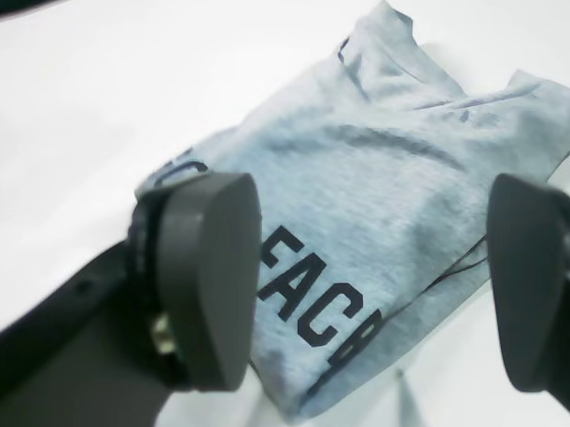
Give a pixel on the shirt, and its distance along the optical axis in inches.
(384,169), 9.9 inches

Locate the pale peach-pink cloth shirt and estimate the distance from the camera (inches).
I don't see the pale peach-pink cloth shirt anywhere in the frame.

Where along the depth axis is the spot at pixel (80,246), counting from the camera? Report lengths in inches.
14.1 inches

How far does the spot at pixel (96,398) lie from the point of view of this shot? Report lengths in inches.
3.0 inches

